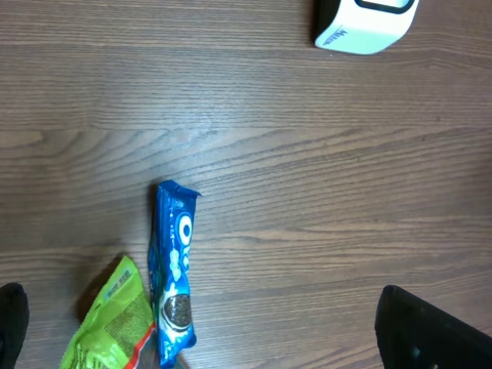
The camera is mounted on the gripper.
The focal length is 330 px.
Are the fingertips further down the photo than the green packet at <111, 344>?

nope

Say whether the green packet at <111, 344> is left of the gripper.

yep

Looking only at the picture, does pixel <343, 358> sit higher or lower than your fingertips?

lower

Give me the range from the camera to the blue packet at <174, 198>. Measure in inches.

~12.9 inches

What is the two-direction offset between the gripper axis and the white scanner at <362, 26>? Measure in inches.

right by 6.8 inches, then up by 2.7 inches

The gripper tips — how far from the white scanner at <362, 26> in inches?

~14.4 inches

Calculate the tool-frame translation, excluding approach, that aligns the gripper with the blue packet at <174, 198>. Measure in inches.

left by 0.9 inches, then down by 3.3 inches

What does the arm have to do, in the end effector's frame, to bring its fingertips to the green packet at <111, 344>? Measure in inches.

left by 3.1 inches, then down by 7.5 inches, then forward by 5.3 inches

